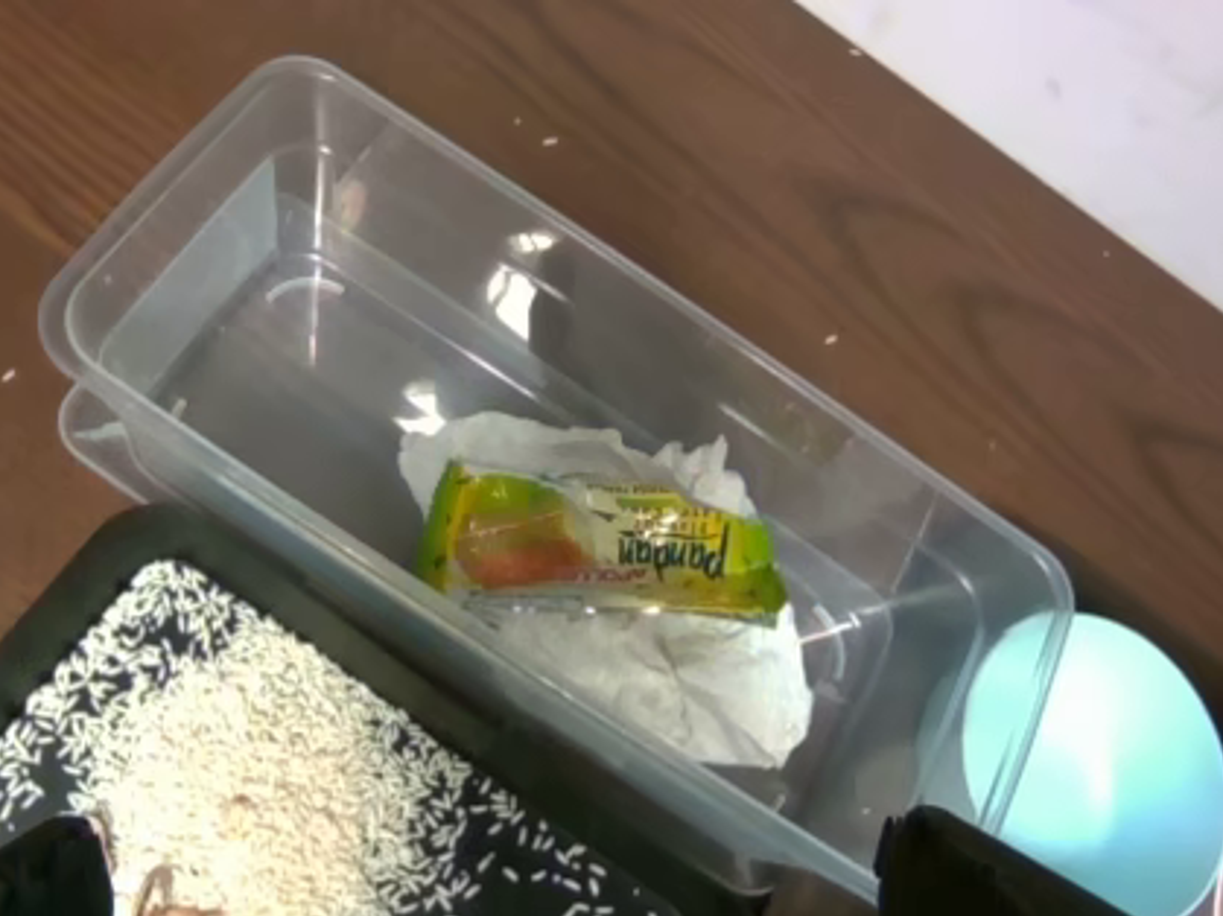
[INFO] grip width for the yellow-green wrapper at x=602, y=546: 0.051 meters
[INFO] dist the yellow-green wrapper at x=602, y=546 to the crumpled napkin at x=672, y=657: 0.049 meters
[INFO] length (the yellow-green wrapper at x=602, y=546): 0.132 meters
